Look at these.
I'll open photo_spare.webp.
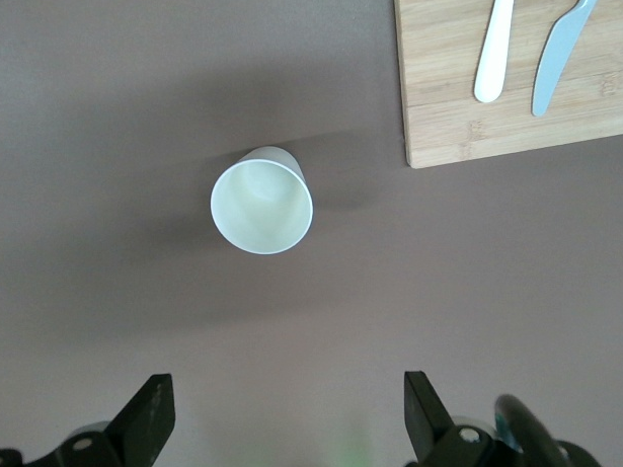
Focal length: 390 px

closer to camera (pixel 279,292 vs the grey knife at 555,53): grey knife at 555,53
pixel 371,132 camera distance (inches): 13.7
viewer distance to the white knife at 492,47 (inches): 11.8
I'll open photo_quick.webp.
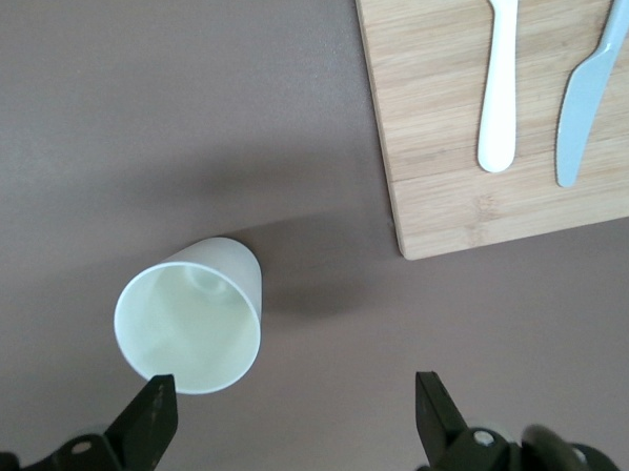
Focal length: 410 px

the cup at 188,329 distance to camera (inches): 10.2
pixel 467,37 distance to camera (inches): 9.2
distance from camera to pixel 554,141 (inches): 9.8
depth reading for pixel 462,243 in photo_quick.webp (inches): 10.5
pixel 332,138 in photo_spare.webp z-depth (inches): 13.8
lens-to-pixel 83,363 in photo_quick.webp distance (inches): 12.1
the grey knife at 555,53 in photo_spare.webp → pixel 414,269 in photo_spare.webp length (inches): 8.9
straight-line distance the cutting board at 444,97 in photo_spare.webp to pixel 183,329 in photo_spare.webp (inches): 14.0
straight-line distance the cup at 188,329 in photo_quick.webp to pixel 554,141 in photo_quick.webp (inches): 10.2
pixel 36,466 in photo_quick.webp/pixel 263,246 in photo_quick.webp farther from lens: pixel 263,246 in photo_quick.webp
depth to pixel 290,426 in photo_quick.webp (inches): 12.7
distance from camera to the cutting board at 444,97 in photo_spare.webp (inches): 12.7
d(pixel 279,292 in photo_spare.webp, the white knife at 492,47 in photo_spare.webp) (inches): 11.7
